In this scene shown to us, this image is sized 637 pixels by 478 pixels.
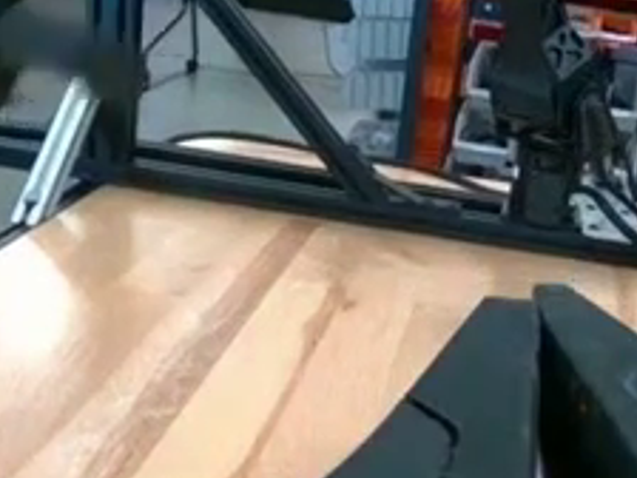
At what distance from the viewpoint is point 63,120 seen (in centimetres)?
72.3

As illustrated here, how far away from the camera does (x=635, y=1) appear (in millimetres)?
2111

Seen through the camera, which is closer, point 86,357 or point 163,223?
point 86,357

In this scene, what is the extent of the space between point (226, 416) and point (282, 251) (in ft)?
0.732

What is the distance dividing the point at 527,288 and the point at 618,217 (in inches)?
5.02

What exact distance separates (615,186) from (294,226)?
0.843ft

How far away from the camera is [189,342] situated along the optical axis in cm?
54.3

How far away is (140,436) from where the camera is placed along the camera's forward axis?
0.453 metres

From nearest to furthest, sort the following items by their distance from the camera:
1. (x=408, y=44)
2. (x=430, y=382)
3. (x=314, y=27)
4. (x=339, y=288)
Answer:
(x=430, y=382) → (x=339, y=288) → (x=408, y=44) → (x=314, y=27)

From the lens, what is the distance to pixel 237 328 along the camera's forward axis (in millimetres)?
562

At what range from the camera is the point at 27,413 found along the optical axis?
1.525 feet

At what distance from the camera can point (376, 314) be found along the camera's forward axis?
597 mm

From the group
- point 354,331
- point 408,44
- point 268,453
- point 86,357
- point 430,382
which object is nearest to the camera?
point 430,382

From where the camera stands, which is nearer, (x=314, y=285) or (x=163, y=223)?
(x=314, y=285)

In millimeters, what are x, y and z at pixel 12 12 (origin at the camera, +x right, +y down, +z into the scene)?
(-112, -84, 354)

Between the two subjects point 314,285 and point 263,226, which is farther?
point 263,226

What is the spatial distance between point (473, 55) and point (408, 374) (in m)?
2.008

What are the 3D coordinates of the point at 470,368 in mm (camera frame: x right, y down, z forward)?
(14, 11, 81)

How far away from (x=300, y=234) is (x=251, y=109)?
2.844 metres

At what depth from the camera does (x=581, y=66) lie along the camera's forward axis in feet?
2.206

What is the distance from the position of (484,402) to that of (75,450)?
0.391m

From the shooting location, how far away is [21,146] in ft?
2.623

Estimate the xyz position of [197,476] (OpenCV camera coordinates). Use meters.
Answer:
(-0.051, 0.104, 0.428)
